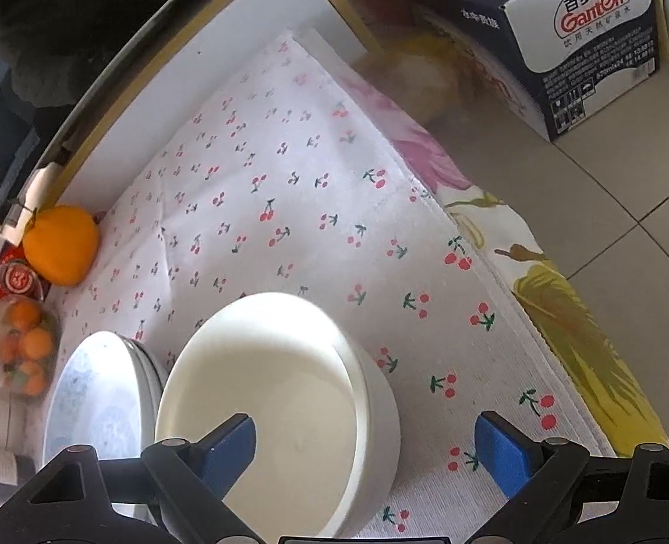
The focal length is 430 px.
Compute the depth of the surface at (456, 402) in camera coordinates.
15.8 cm

Next: the surface at (138, 323) or the surface at (195, 147), which is closer to the camera?
the surface at (138, 323)

How far away from the viewer does the surface at (148, 368) sit?
22.8 cm

Depth reading at the surface at (416, 113)?
57.2 cm

Which lies at a shorter distance from the camera: the surface at (312, 292) or the surface at (488, 506)?
the surface at (488, 506)

Distance between the surface at (488, 506) and the surface at (312, 292) please
13.3 cm

Straight-line distance, the surface at (148, 368) to the surface at (456, 402)?
16.9 cm

